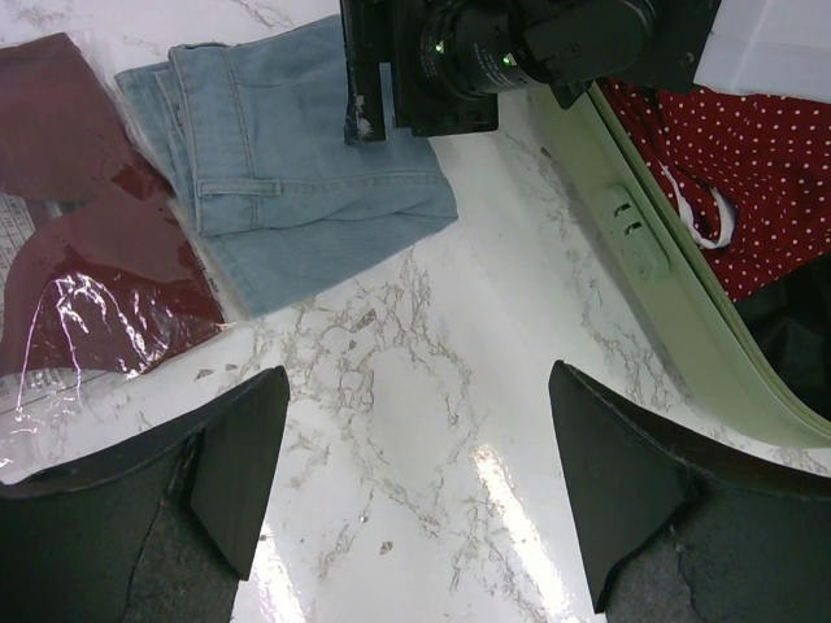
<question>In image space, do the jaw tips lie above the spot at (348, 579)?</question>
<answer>yes</answer>
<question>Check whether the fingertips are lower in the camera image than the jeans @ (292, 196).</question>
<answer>yes</answer>
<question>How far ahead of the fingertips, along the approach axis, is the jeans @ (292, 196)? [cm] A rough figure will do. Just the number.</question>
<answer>24</answer>
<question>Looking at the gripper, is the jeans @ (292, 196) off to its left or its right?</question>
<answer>left</answer>
